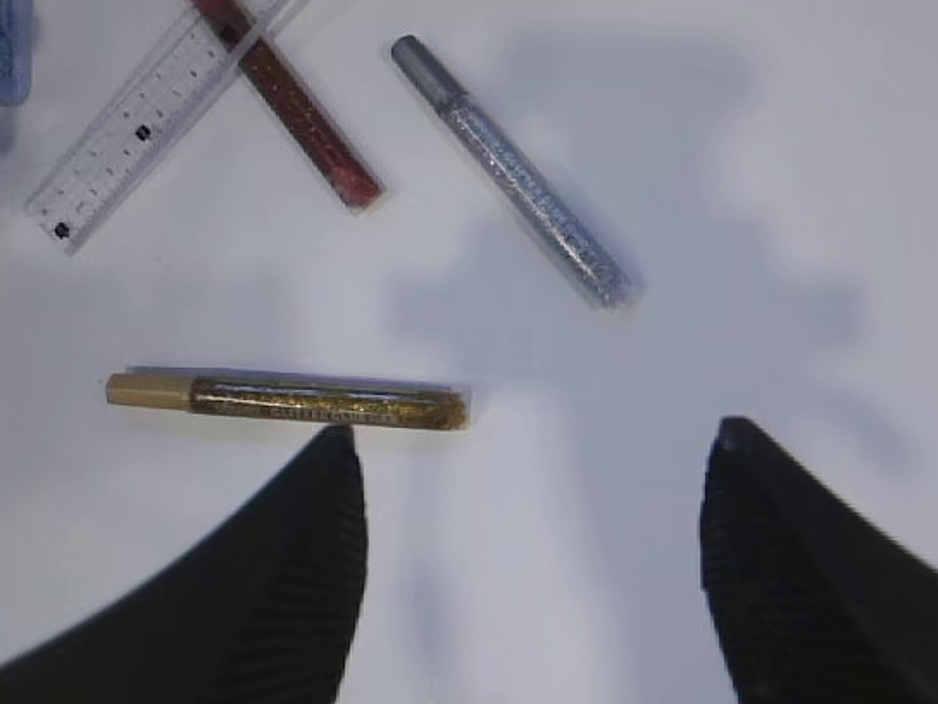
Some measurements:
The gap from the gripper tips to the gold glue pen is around 19.9 cm.
